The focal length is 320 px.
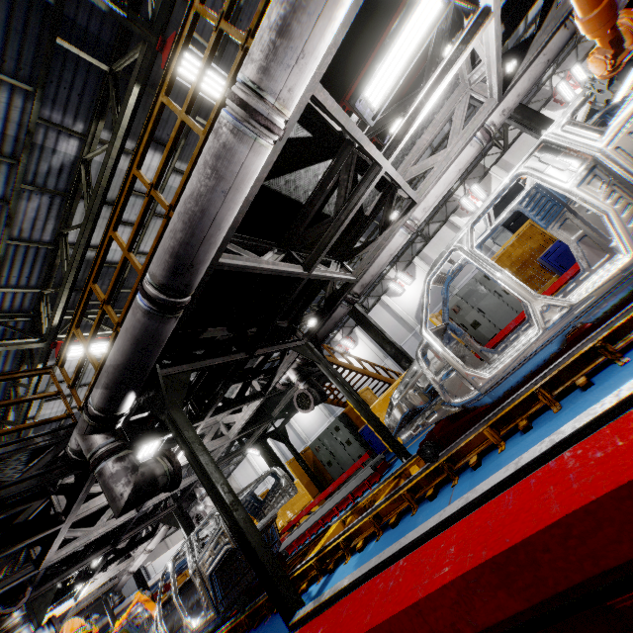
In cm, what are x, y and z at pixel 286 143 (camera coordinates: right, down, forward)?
(-39, -223, 408)

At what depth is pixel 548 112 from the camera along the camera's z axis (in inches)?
811

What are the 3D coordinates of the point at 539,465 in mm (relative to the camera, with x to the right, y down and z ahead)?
(1163, 776, 1650)

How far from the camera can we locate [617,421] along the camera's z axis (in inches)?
31.8

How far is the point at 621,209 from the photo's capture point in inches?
102

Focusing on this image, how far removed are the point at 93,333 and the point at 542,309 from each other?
610cm

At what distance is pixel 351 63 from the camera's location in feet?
12.8

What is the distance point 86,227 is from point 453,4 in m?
7.65

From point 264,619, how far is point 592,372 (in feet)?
19.6

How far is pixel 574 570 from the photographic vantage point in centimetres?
67

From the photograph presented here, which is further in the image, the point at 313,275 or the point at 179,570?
the point at 179,570

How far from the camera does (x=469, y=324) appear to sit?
10.2 metres

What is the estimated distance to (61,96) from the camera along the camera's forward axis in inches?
240

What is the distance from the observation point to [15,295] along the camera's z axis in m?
8.11

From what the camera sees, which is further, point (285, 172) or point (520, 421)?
point (285, 172)

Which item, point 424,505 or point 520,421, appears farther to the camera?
point 424,505

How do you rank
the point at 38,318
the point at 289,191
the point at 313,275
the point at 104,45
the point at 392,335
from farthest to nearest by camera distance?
1. the point at 392,335
2. the point at 38,318
3. the point at 104,45
4. the point at 313,275
5. the point at 289,191

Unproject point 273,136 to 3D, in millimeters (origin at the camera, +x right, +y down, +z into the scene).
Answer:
(-368, -1537, 2709)

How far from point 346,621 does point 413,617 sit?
346mm

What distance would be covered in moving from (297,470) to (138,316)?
37.3 ft

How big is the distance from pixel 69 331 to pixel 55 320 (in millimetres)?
3465

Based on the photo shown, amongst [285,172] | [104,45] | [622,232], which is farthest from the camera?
[104,45]

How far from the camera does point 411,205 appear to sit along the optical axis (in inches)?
247
